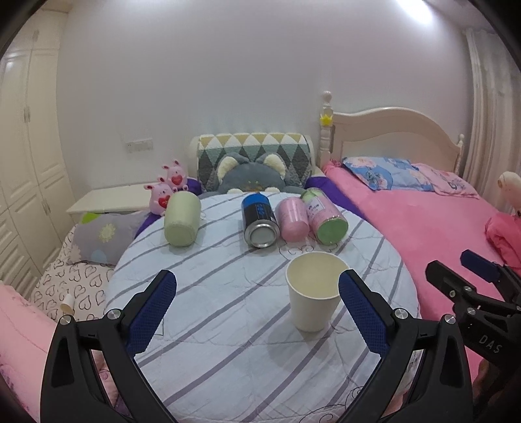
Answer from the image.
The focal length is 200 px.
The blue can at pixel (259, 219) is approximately 5.9cm in width.
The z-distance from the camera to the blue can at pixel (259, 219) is 34.8cm.
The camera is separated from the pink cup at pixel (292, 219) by 36.1cm.
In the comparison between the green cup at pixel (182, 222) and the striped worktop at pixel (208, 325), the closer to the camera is the striped worktop.
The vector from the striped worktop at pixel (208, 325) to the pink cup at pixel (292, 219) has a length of 23.0cm.
